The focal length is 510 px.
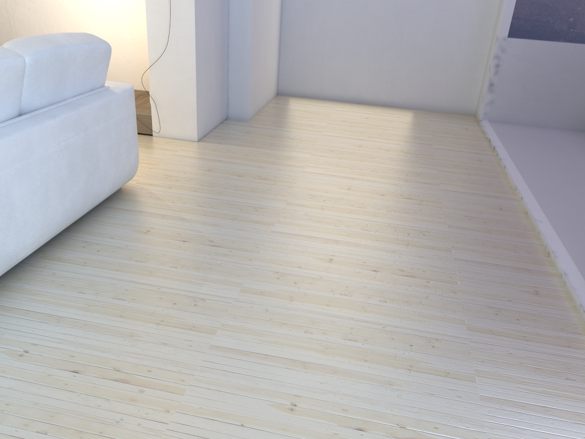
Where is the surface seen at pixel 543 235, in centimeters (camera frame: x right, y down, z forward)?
(130, 8, 262)

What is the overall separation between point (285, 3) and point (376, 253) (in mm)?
3504

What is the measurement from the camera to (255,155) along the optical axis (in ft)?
11.7

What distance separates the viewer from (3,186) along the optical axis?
1.84m

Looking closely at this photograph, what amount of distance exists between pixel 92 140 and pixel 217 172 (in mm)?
962

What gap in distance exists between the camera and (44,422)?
141cm

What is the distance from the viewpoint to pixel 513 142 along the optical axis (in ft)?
13.6

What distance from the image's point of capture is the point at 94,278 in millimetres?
2067

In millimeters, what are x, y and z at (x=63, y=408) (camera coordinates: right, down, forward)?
(-661, 545, 1464)

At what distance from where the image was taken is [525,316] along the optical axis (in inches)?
79.7

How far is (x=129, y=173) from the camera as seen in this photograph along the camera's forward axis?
9.15 ft

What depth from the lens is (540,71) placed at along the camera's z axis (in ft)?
14.9

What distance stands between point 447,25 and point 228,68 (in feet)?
7.14

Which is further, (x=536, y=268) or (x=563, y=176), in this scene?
(x=563, y=176)

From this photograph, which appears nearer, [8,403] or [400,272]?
[8,403]

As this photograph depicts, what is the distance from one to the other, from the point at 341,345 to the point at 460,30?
4023mm

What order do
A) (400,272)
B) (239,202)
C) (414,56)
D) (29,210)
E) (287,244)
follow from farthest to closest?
(414,56), (239,202), (287,244), (400,272), (29,210)

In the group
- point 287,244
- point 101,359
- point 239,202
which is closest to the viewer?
point 101,359

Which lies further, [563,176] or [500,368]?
[563,176]

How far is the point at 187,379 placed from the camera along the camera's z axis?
1.60 m

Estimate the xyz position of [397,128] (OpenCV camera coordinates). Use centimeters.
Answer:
(92, -79, 444)

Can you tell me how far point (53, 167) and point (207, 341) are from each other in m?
1.01

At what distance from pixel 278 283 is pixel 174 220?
761 mm
